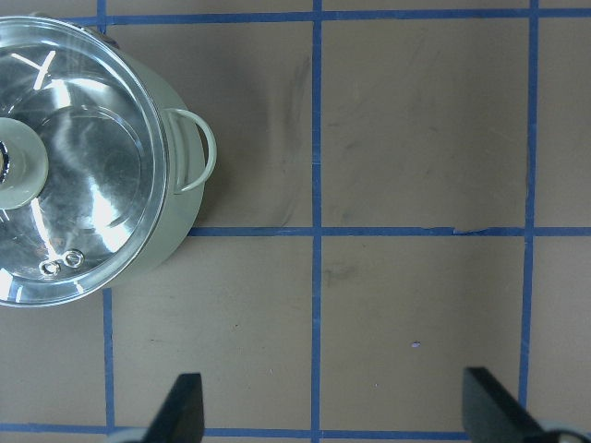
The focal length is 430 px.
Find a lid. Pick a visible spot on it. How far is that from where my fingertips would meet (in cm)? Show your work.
Where the fingertips would meet: pixel (330, 379), depth ≈ 16.0 cm
Lid: pixel (83, 152), depth ≈ 38.9 cm
Forward = object depth - fingertip depth = 38.9 - 16.0 = 22.9 cm
Right of the fingertips ≈ -20.9 cm
Down from the fingertips ≈ -12.0 cm
Straight-line distance = √(forward² + right² + down²) = √(22.9² + (-20.9)² + (-12.0)²) = 33.2 cm
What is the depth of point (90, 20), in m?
0.47
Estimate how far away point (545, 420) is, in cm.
48.4
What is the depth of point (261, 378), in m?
0.49
